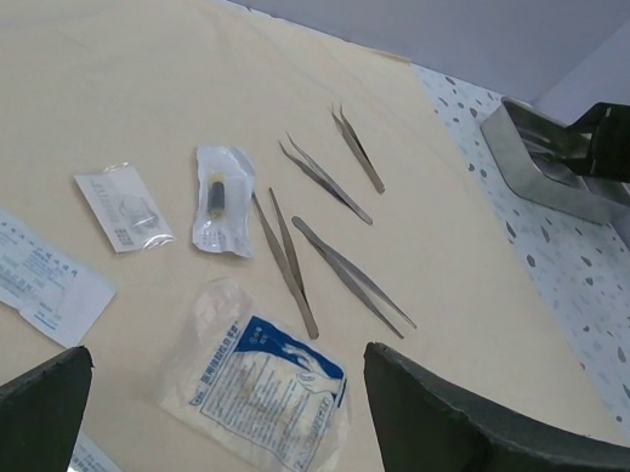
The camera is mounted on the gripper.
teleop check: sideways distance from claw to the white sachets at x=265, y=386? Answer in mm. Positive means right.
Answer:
+16
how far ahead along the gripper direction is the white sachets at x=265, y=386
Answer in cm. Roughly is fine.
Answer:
7
